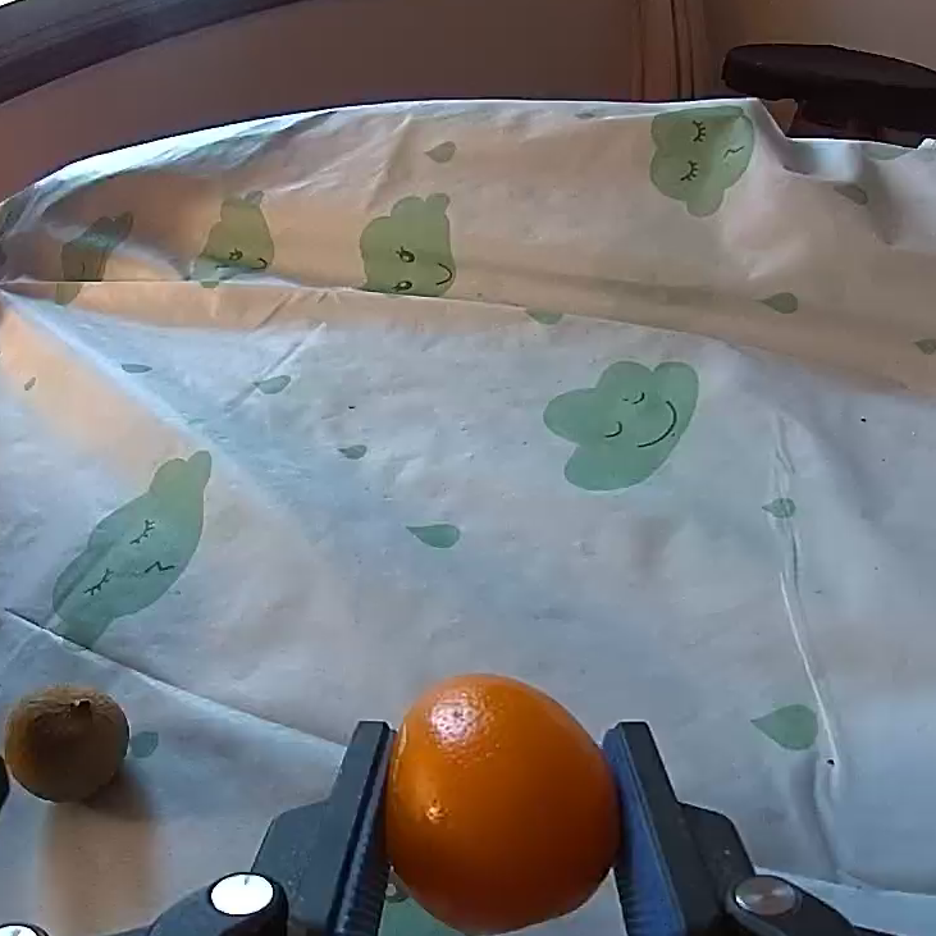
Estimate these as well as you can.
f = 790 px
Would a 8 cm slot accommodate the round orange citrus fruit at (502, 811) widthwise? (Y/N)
Y
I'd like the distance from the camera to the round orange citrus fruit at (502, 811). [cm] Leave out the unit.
9.5
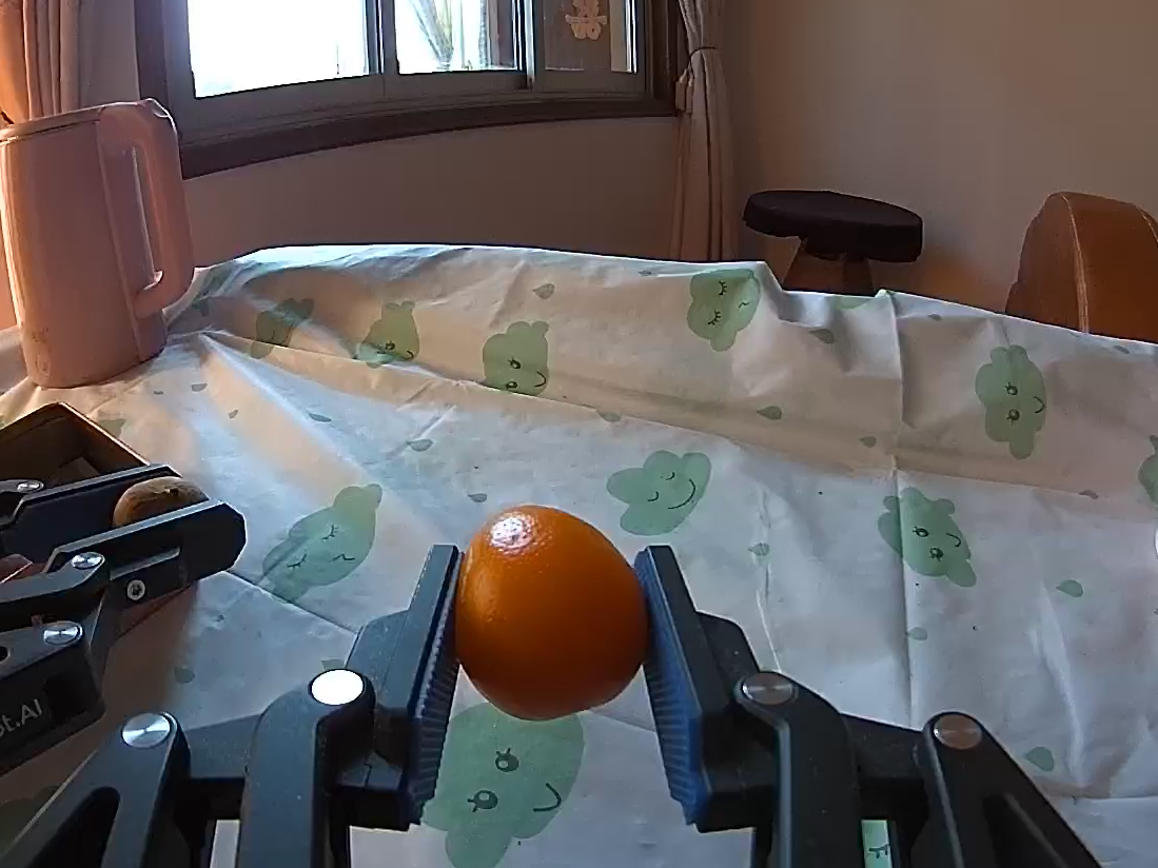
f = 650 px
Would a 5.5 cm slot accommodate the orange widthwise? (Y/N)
Y
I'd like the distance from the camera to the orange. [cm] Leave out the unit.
9.5
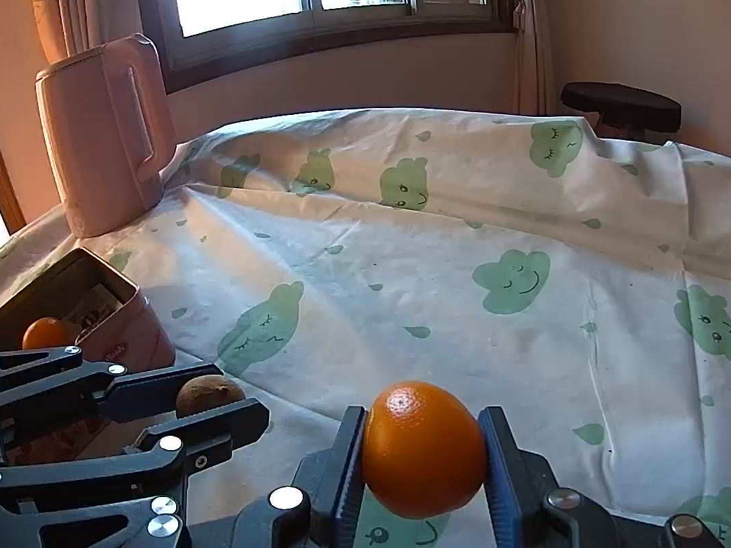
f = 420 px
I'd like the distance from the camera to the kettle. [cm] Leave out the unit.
32.3
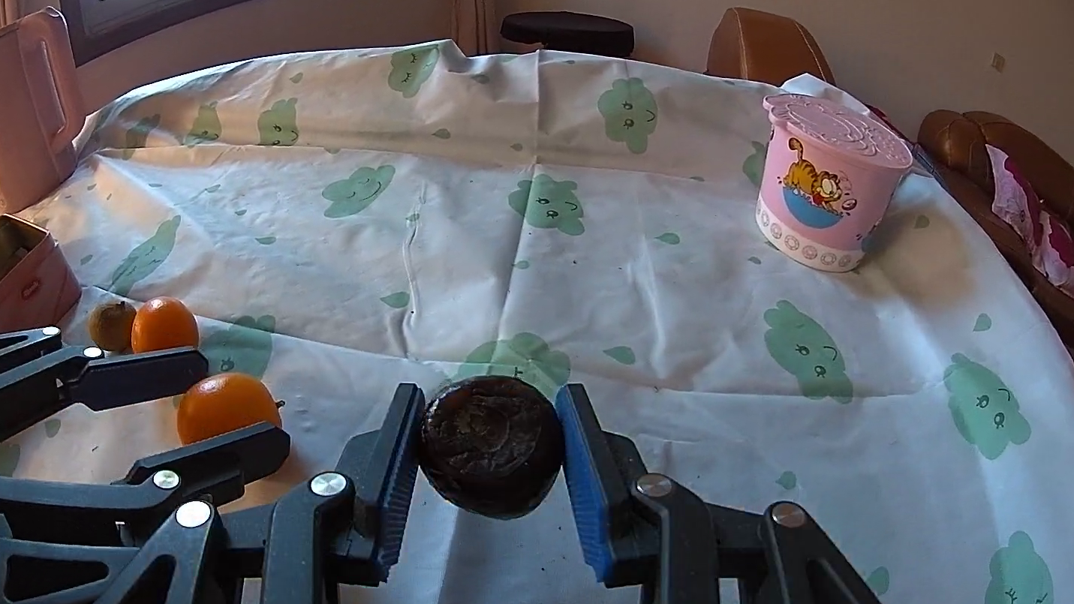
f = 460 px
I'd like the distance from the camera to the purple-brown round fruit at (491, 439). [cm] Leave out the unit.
10.2
